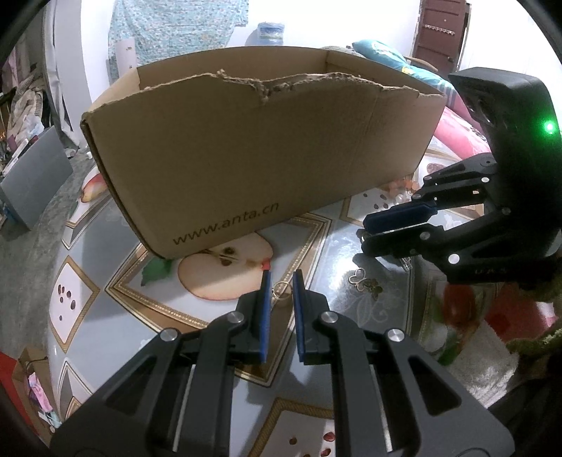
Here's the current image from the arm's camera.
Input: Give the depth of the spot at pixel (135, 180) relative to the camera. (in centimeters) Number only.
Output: 8.3
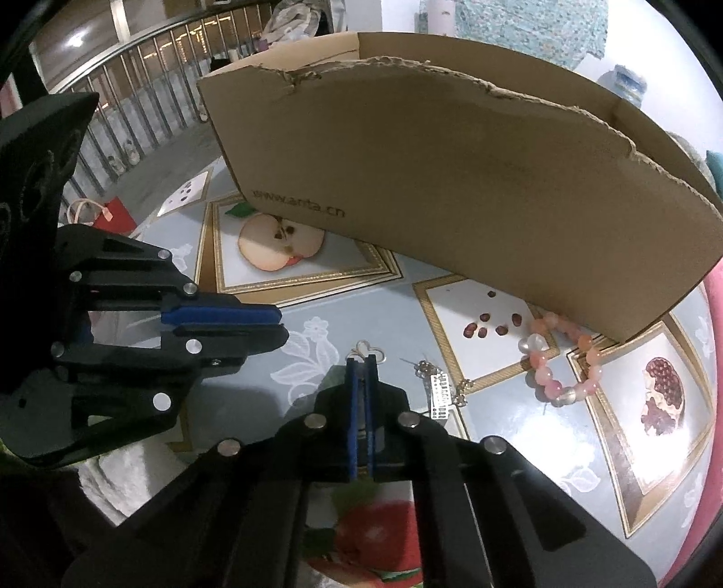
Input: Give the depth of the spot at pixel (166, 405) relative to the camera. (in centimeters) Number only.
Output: 7.4
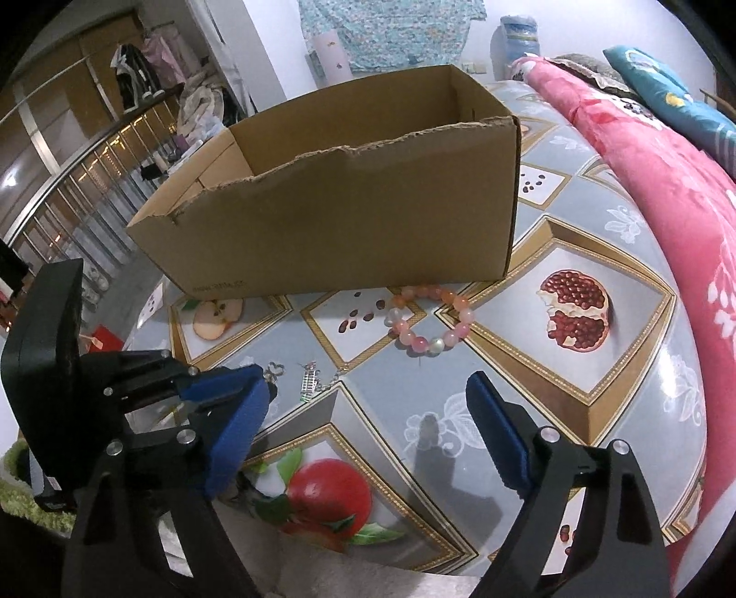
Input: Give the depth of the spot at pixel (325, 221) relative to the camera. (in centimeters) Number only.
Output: 15.6
